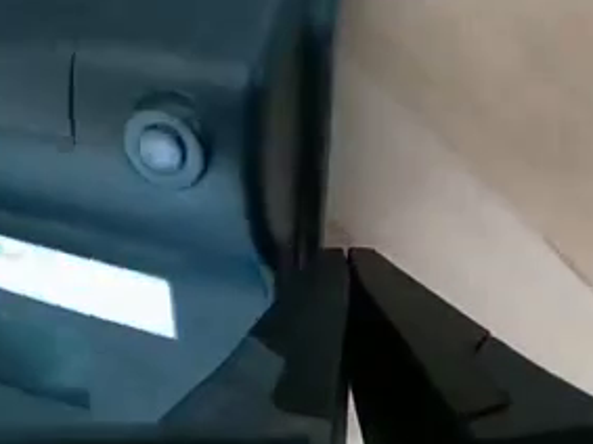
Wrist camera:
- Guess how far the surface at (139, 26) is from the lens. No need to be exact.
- Around 88 mm.
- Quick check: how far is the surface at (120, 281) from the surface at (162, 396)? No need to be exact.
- Around 24 mm.
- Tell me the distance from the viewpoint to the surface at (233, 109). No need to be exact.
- Around 85 mm.
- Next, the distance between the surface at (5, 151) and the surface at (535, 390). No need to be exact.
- Around 78 mm.
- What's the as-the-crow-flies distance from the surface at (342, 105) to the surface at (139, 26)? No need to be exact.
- Around 41 mm.
